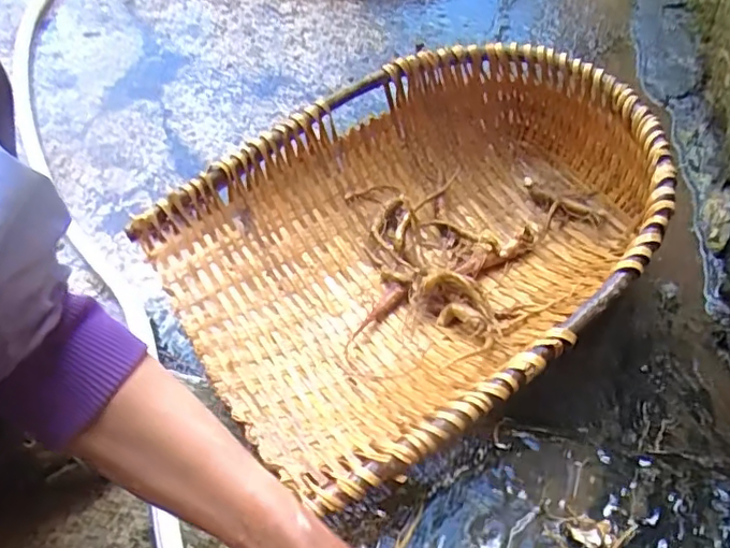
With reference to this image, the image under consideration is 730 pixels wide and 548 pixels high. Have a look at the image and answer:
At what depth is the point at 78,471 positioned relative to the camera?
595 millimetres

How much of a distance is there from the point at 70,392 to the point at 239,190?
44.4cm

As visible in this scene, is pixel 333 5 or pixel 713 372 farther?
pixel 333 5

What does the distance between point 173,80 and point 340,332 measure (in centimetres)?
61.9

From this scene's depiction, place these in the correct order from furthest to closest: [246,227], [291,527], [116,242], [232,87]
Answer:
[232,87]
[116,242]
[246,227]
[291,527]

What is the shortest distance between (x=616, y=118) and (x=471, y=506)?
498 millimetres

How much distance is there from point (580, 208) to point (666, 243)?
6.07 inches

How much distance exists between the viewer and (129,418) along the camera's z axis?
36.7 cm

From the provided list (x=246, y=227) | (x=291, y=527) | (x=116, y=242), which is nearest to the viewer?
(x=291, y=527)

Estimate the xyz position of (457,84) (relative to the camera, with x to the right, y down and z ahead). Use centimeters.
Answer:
(12.8, -25.7, 85.2)

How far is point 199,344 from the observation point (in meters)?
0.675

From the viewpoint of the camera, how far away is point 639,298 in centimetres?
76.6

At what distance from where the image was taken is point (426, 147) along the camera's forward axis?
2.902ft

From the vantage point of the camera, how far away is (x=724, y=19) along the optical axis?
3.129ft

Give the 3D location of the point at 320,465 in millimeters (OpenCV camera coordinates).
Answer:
(-39, 171, 538)

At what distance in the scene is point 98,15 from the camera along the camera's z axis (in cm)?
124.6

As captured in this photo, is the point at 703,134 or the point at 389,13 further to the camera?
the point at 389,13

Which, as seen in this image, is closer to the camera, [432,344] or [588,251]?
[432,344]

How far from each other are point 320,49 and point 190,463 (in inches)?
36.82

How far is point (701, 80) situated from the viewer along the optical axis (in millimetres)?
1002

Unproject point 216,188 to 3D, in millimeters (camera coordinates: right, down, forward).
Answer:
(-176, -100, 753)

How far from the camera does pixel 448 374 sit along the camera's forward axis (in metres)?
0.628

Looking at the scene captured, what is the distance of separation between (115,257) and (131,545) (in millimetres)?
419
